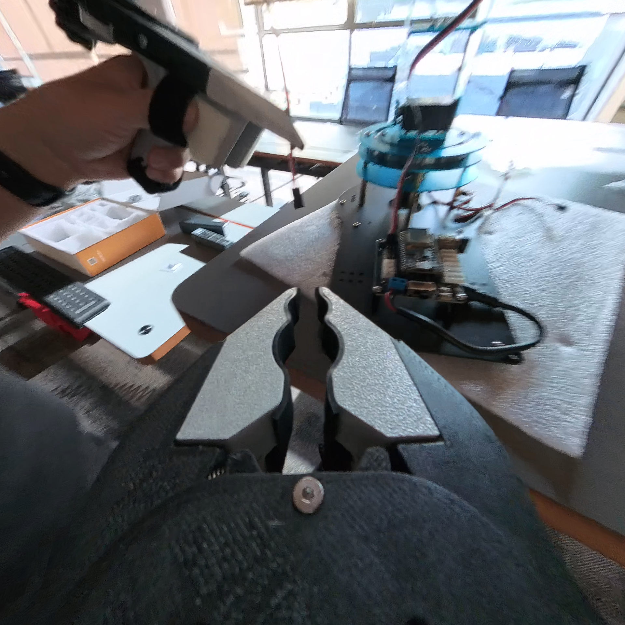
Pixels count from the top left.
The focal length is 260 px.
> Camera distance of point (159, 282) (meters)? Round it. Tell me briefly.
Looking through the camera, point (159, 282) is about 0.79 meters away.
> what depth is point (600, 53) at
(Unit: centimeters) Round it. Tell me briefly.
The camera sees point (600, 53) at a depth of 218 centimeters.
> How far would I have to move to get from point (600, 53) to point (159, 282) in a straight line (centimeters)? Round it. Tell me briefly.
The distance from point (600, 53) to point (159, 282) is 379 centimeters.
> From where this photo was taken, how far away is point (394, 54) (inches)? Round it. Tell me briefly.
Along the camera's viewing axis, point (394, 54) is 111 inches out.
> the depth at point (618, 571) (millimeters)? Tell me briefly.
From the lens, point (618, 571) is about 828 millimeters away.
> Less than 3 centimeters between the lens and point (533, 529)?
no
